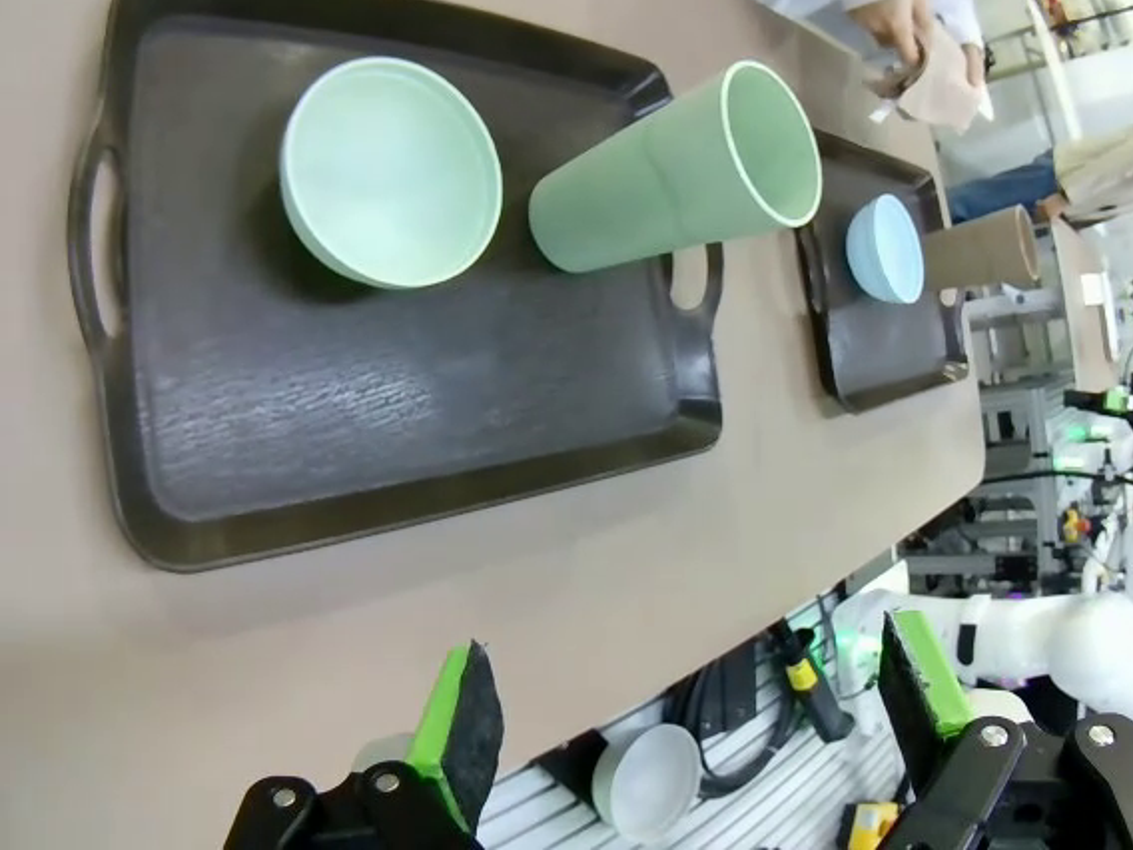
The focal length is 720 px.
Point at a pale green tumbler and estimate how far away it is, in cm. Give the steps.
Location: (669, 196)
Endpoints: (657, 110), (687, 248)
Size in the image = √((687 - 657)² + (248 - 110)²) = 141 px
Real size ≈ 7.5 cm
Depth = focal length · real size / size in the image = 720 · 7.5 / 141 = 38.3 cm
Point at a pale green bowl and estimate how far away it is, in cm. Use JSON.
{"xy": [393, 168], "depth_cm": 35.8}
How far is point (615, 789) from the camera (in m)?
0.542
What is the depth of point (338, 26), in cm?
34.5
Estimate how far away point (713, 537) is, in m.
0.533
